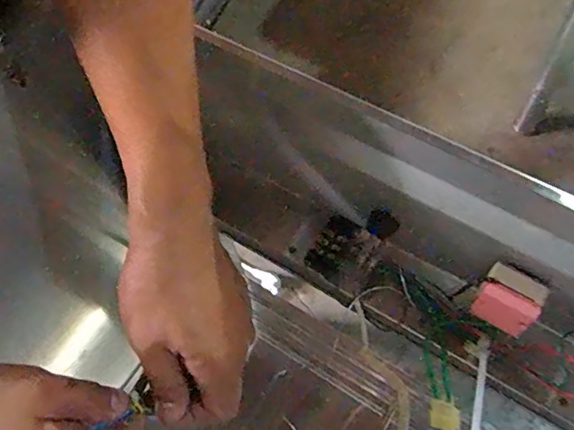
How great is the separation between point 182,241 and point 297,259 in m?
0.17

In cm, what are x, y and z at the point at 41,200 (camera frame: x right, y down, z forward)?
(-38.1, -2.3, 85.1)

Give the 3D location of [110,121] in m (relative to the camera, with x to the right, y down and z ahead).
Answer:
(-0.096, -0.051, 0.298)

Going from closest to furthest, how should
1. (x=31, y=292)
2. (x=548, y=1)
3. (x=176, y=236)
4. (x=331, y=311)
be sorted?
(x=176, y=236) → (x=31, y=292) → (x=331, y=311) → (x=548, y=1)

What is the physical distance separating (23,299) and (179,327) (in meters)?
0.60

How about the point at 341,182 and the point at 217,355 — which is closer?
the point at 217,355

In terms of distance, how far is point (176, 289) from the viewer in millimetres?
308

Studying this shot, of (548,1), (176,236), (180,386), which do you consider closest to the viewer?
(176,236)

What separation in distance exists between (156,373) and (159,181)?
0.12 metres

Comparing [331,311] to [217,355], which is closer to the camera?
[217,355]

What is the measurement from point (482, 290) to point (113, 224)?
463mm

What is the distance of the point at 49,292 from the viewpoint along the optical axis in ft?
2.72

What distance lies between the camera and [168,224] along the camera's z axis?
30.2 cm

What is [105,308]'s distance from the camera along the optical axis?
0.84 metres

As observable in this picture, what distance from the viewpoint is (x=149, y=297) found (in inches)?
12.19

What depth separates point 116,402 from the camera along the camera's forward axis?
0.35m

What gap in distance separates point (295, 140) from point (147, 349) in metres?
0.17

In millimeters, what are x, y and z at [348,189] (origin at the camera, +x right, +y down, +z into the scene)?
(44, -18, 399)

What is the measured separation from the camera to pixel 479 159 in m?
0.30

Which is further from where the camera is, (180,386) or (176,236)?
(180,386)

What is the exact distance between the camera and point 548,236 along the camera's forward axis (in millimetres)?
318

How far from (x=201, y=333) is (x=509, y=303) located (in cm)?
18.7

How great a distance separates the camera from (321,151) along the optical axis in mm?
380
